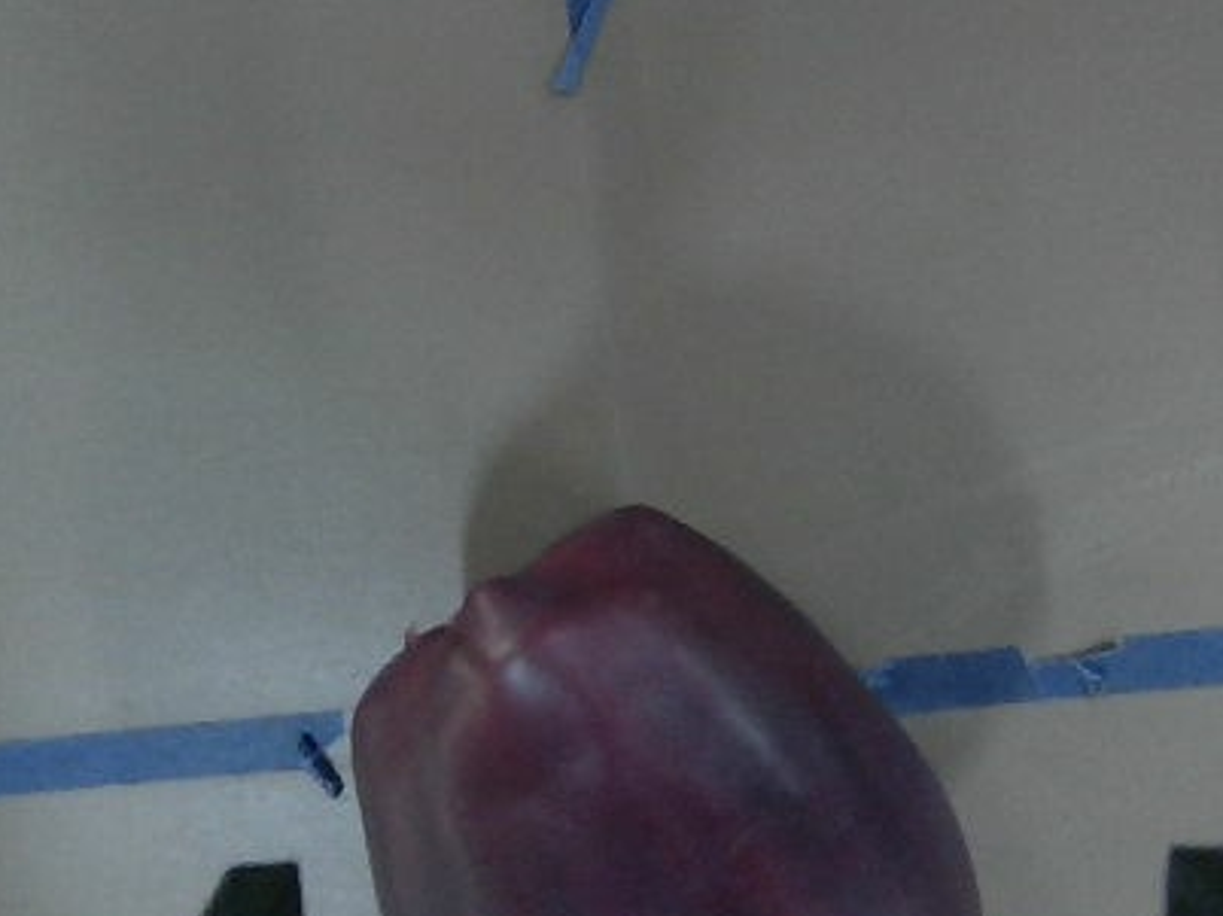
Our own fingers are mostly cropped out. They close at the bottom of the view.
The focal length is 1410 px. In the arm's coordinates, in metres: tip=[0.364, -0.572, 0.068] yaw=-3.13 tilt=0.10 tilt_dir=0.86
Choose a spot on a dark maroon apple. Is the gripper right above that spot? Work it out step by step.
Dark maroon apple: pixel (670, 865)
Where the gripper would land: (724, 838)
Gap right in the picture ≈ -0.007 m
Gap up in the picture ≈ -0.003 m
Picture right, in the arm's axes = (cos(yaw), sin(yaw)) = (cos(-3.13), sin(-3.13)) = (-1.000, -0.012)
Picture up, in the arm's axes = (-sin(yaw), cos(yaw)) = (0.012, -1.000)
Move = gap right × picture right + gap up × picture up = -0.007 × (-1.000, -0.012) + (-0.003) × (0.012, -1.000) = (0.007, 0.003) m
Goal = tip + move = (0.364, -0.572) + (0.007, 0.003) = (0.371, -0.569) m
Distance to move = √(0.007² + 0.003²) = 0.008 m
Lined up (within 0.02 m)? 0.008 < 0.02, so yes
